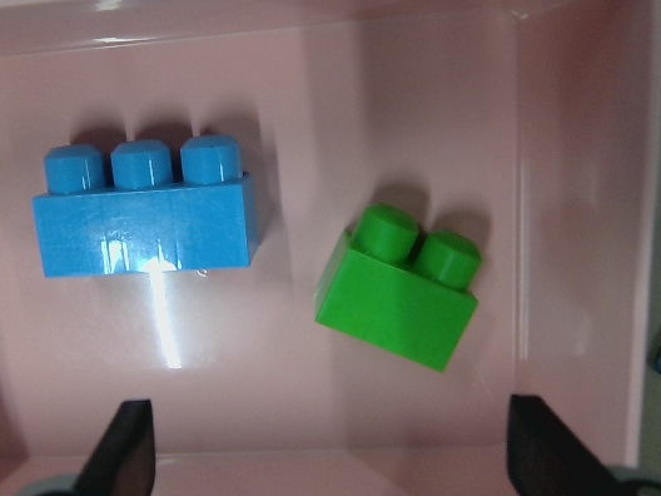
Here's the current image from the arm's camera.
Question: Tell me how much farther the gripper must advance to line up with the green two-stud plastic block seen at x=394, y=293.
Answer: 9.4 cm

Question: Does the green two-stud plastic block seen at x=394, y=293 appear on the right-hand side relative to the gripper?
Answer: yes

